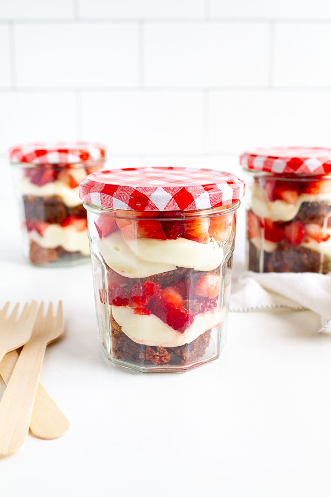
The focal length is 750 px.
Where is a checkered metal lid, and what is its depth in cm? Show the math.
Position in the image: (161, 188)
Opposite edges: (79, 189), (244, 187)
Size in the image = sqrt((244 - 79)^2 + (189 - 187)^2) = 165 px
Actual size: about 8.4 cm
Depth = focal length * actual size / size in the image = 750 * 8.4 / 165 = 38.2 cm
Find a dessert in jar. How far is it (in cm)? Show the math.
Position in the image: (162, 263)
Opposite edges: (160, 371), (162, 167)
Size in the image = sqrt((162 - 160)^2 + (371 - 167)^2) = 204 px
Actual size: about 10.6 cm
Depth = focal length * actual size / size in the image = 750 * 10.6 / 204 = 39.0 cm
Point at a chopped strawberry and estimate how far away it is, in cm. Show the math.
Position in the image: (141, 229)
Opposite edges: (118, 226), (164, 232)
Size in the image = sqrt((164 - 118)^2 + (232 - 226)^2) = 46 px
Actual size: about 2.3 cm
Depth = focal length * actual size / size in the image = 750 * 2.3 / 46 = 37.5 cm
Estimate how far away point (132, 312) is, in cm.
39.3
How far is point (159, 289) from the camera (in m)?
0.39
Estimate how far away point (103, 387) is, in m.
0.39
